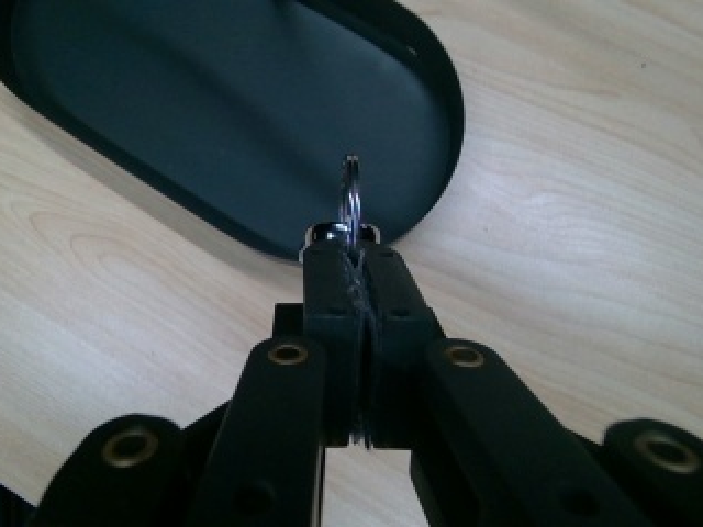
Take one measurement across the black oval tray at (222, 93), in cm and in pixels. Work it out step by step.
Actual span ≈ 23.2 cm
Opposite edges: (64, 129), (462, 129)
Apparent span = 462 − 64 = 398 px
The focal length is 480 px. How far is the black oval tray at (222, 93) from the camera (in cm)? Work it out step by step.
Depth = focal length × actual span / apparent span = 480 × 23.2 / 398 = 28.0 cm
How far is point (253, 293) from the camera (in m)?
0.271
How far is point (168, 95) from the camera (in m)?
0.286
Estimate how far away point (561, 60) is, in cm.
27.5
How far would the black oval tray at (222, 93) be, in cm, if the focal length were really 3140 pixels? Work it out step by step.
Depth = focal length × actual span / apparent span = 3140 × 23.2 / 398 = 183.0 cm
